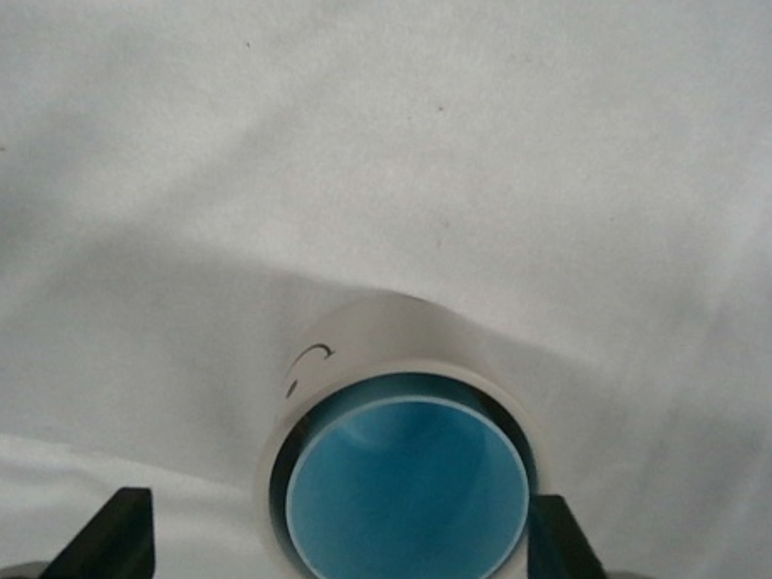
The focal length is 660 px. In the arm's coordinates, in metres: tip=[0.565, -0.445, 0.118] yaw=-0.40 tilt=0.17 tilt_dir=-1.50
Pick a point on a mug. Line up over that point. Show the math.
Mug: pixel (345, 347)
Where the gripper would land: (337, 357)
Offset right in the image ≈ 0.003 m
Offset up in the image ≈ 0.023 m
Image right, in the arm's axes = (cos(yaw), sin(yaw)) = (cos(-0.40), sin(-0.40)) = (0.921, -0.389)
Image up, in the arm's axes = (-sin(yaw), cos(yaw)) = (0.389, 0.921)
Move = offset right * image right + offset up * image up = 0.003 * (0.921, -0.389) + 0.023 * (0.389, 0.921) = (0.012, 0.020) m
Goal = tip + move = (0.565, -0.445) + (0.012, 0.020) = (0.577, -0.425) m
Length of the move = sqrt(0.012^2 + 0.020^2) = 0.023 m
Lined up to begin with (within 0.02 m)? 0.023 >= 0.02, so no
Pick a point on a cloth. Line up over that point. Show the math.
Cloth: pixel (379, 67)
Where the gripper would land: (337, 357)
Offset right in the image ≈ 0.021 m
Offset up in the image ≈ 0.118 m
Image right, in the arm's axes = (cos(yaw), sin(yaw)) = (cos(-0.40), sin(-0.40)) = (0.921, -0.389)
Image up, in the arm's axes = (-sin(yaw), cos(yaw)) = (0.389, 0.921)
Move = offset right * image right + offset up * image up = 0.021 * (0.921, -0.389) + 0.118 * (0.389, 0.921) = (0.065, 0.101) m
Goal = tip + move = (0.565, -0.445) + (0.065, 0.101) = (0.630, -0.344) m
Length of the move = sqrt(0.065^2 + 0.101^2) = 0.120 m
Lined up to begin with (within 0.02 m)? 0.120 >= 0.02, so no
